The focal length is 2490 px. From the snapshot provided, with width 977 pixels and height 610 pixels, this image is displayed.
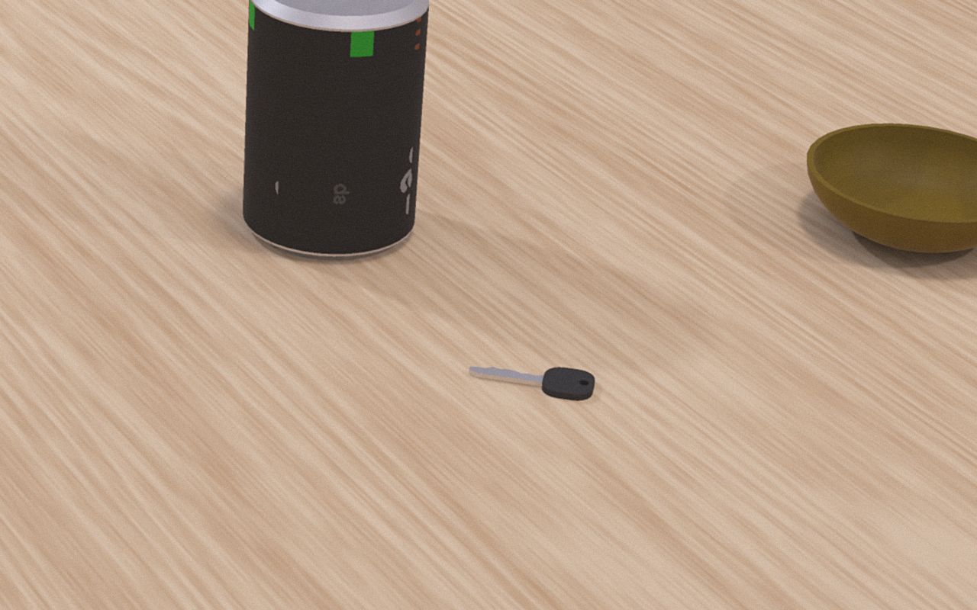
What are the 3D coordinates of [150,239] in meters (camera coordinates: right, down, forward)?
(-0.142, -0.028, 1.051)

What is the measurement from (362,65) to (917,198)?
0.928 ft

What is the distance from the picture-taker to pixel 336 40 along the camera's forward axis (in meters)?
0.995

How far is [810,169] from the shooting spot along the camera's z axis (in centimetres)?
109.4

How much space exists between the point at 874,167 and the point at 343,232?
10.30 inches

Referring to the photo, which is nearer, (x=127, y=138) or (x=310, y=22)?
(x=310, y=22)

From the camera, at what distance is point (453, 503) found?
88.8 centimetres

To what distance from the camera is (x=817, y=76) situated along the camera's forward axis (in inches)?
49.76

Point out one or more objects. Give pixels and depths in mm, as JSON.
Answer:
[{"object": "can", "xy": [333, 124], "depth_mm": 1013}, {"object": "bowl", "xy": [900, 184], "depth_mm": 1141}]

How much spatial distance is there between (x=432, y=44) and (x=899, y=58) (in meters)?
0.244

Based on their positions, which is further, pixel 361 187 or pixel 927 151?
pixel 927 151

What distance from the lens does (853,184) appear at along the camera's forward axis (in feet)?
3.717

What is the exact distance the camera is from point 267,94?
40.09 inches

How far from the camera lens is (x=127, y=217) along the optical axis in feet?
3.504

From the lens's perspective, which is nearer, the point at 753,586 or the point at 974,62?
the point at 753,586

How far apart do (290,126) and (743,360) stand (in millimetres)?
207

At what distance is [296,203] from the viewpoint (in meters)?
1.032

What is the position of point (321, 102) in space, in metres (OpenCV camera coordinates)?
(-0.067, -0.082, 1.008)
